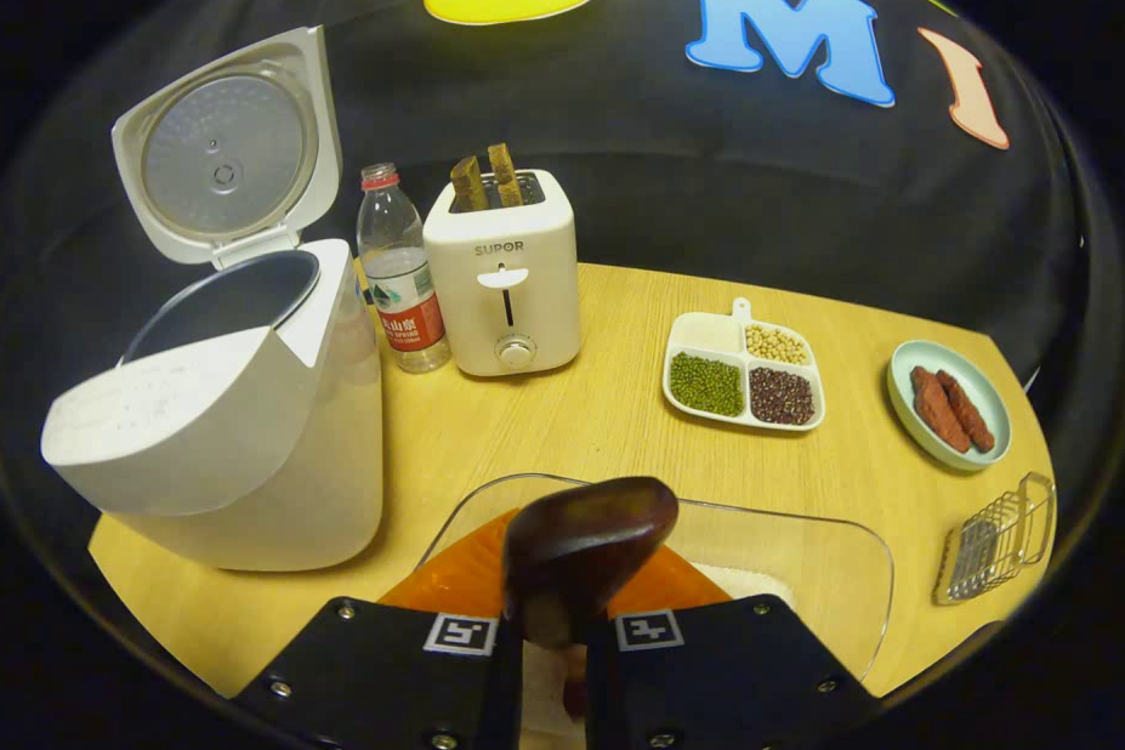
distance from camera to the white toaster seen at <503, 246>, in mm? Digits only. 269
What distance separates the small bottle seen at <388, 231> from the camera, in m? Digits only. 0.281
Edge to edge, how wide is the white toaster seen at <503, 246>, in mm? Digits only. 112
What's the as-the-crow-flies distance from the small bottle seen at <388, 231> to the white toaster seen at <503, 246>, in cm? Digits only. 10.0
